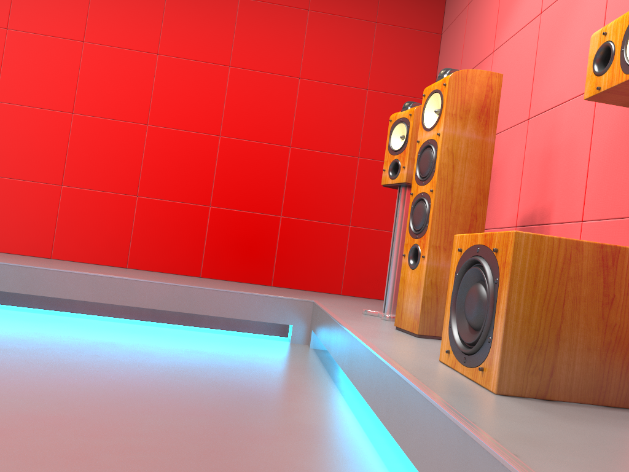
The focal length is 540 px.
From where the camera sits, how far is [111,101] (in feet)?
12.3

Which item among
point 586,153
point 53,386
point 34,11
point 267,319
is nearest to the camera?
point 53,386

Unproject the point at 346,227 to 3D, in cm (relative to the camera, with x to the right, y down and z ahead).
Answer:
(23, -6, 391)

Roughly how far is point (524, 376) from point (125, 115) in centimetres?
332

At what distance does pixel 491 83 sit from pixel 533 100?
506 millimetres

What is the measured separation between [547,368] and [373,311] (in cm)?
146

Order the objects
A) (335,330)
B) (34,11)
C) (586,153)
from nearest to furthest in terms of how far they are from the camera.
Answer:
1. (586,153)
2. (335,330)
3. (34,11)

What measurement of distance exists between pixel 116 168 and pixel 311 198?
1360 mm

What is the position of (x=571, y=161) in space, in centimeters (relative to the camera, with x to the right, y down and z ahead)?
(100, -29, 211)

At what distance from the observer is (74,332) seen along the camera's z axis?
2537mm

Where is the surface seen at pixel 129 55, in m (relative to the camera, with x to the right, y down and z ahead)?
(-1.28, -1.25, 3.77)

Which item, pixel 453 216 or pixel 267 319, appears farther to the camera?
pixel 267 319

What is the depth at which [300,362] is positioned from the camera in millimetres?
2545

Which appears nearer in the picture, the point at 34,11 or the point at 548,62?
the point at 548,62

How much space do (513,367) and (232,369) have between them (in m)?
1.31

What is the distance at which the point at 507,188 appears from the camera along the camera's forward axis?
2.62m

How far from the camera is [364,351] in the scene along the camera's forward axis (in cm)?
168

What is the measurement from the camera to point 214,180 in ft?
12.5

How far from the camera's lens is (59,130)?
146 inches

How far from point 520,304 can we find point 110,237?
3140mm

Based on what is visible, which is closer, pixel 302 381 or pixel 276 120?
pixel 302 381

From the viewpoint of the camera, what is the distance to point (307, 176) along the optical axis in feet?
12.8

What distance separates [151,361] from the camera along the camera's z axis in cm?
216
